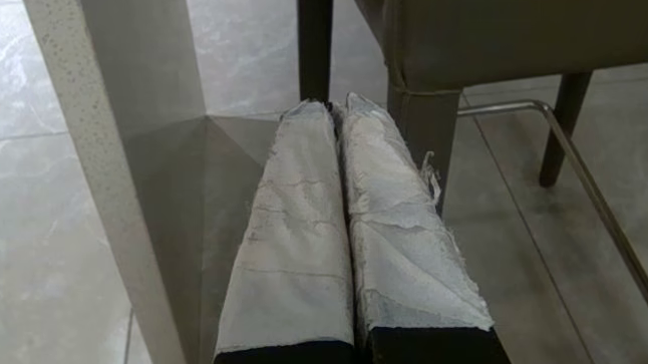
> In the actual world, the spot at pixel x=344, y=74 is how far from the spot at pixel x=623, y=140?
That's roughly 55.1 cm.
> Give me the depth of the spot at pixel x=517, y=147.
That's 121.1 cm.
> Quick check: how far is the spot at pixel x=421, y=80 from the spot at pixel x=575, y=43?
Close to 9.7 cm.
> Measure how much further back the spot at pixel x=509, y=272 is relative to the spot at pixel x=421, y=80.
It's 59.0 cm farther away.
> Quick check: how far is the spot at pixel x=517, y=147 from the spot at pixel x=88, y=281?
Straight line: 77.3 cm.
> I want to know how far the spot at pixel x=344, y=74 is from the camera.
It's 140.1 cm away.
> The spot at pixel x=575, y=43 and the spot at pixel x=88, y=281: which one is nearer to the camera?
the spot at pixel x=575, y=43
